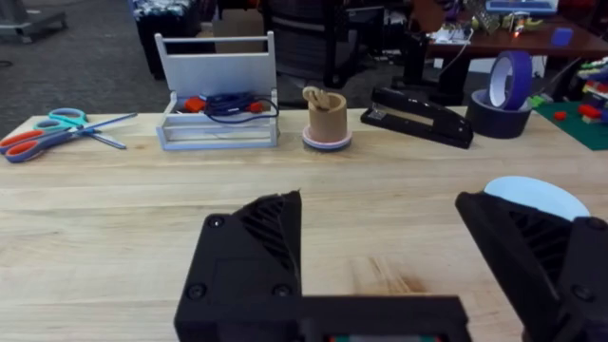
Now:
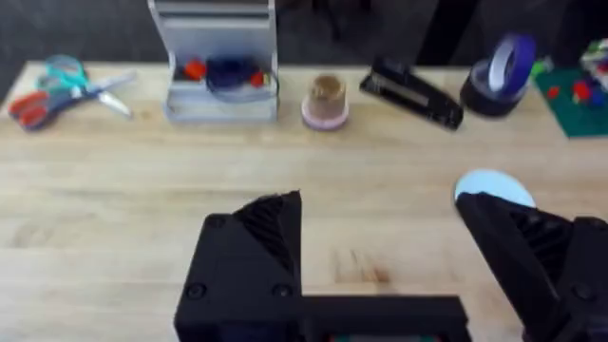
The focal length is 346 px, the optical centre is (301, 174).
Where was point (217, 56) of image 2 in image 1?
[217, 93]
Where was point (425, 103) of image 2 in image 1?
[430, 123]
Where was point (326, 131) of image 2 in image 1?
[329, 152]
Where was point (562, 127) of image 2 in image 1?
[581, 142]
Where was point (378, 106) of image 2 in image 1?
[382, 133]
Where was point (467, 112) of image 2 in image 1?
[477, 134]
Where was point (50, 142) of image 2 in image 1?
[34, 170]
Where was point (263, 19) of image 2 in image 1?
[262, 51]
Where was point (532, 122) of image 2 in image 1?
[546, 139]
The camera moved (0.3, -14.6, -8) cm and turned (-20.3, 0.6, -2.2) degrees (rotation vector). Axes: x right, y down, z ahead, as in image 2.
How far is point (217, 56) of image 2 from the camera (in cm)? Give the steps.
Same point in image 1: (217, 93)
Lens distortion: small
Corrected for the turn = (217, 93) rotated by (20.3, -0.6, 2.2) degrees = (205, -59)
Disparity in y = -59 − 56 = -115 px
Pixels from centre = -59 − 174 = -233 px
Depth = (focal length × move down − pixels from centre × move ahead) ÷ disparity = (346 × (-14.6) − (-233) × (-8)) ÷ (-115) = (-5051.6 − 1864) ÷ (-115) = -6915.6 ÷ (-115) = 60.1 cm
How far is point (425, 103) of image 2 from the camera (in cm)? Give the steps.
Same point in image 1: (430, 123)
Lens distortion: small
Corrected for the turn = (430, 123) rotated by (20.3, -0.6, 2.2) degrees = (446, -9)
Disparity in y = -9 − 103 = -112 px
Pixels from centre = -9 − 174 = -183 px
Depth = (focal length × move down − pixels from centre × move ahead) ÷ disparity = (346 × (-14.6) − (-183) × (-8)) ÷ (-112) = (-5051.6 − 1464) ÷ (-112) = -6515.6 ÷ (-112) = 58.2 cm
